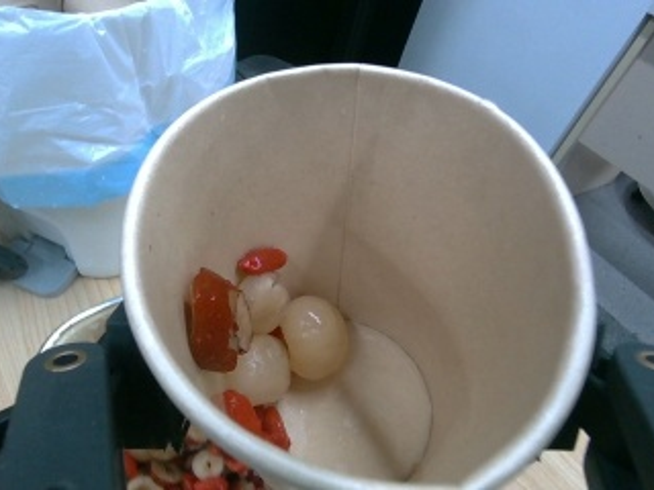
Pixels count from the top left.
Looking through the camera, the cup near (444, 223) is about 12.0 cm away.
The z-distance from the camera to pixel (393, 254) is 15.0 cm.
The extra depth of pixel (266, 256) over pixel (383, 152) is 2.0 cm.
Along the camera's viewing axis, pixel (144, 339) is 6.2 cm out.
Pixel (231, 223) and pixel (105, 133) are 19.3 cm apart.
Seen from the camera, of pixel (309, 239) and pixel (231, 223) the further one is pixel (309, 239).
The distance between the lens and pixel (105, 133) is 26.6 cm.
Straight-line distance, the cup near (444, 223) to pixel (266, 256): 5.7 cm.
